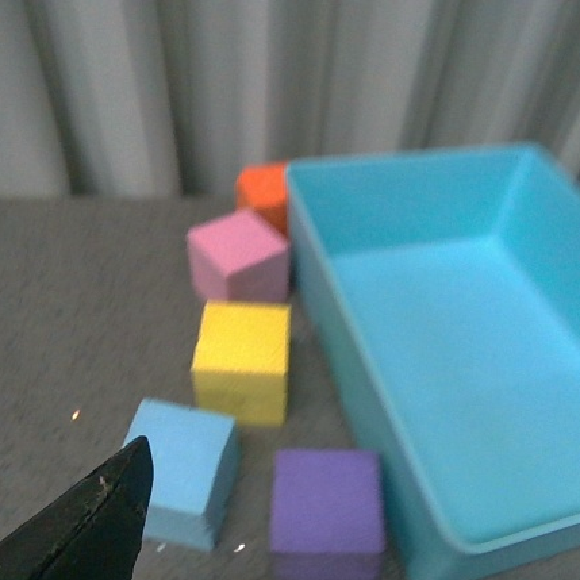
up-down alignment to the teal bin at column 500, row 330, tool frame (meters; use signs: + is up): -0.16
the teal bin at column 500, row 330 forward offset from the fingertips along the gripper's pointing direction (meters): 0.32
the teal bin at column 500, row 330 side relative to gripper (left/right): right
